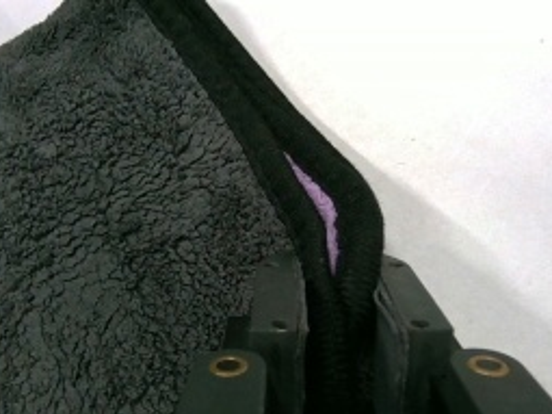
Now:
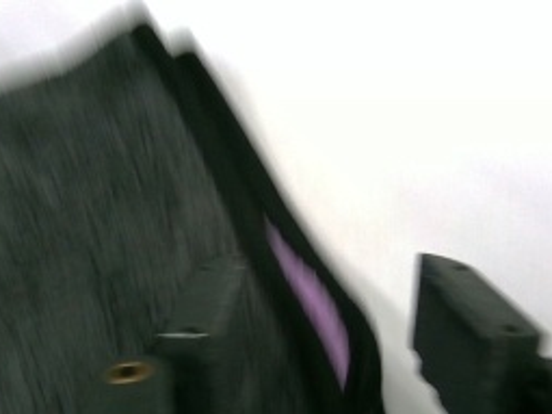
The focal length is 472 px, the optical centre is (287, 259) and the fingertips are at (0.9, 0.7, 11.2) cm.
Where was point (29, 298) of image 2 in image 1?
[45, 269]
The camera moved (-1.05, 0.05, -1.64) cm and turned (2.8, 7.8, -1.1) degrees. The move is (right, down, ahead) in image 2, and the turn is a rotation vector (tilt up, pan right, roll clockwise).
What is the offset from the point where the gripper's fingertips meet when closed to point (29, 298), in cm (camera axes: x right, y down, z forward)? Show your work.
Same point in image 1: (45, 269)
Lens distortion: small
With the camera's turn undone = (45, 269) rotated by (-2.8, -7.8, 1.1) degrees = (-44, 288)
Disparity in x = -44 − 29 = -73 px
Pixels from centre = -44 − 287 = -331 px
Depth = (focal length × move right − pixels from centre × move ahead) / disparity = (472 × (-1.05) − (-331) × (-1.64)) / (-73) = (-495.6 − 542.84) / (-73) = -1038.44 / (-73) = 14.2 cm
Right of the camera = (x − centre x) × depth / focal length = (29 − 287) × 14.2 / 472 = -7.8 cm
Down from the camera = (y − centre y) × depth / focal length = (298 − 259) × 14.2 / 472 = 1.2 cm
From the fingertips = (right, down, depth) − fingertips = (-7.8, 1.2, 14.2) − (0.9, 0.7, 11.2) = (-8.7, 0.5, 3.0) cm
If I closed now, would that point be between the fingertips? no
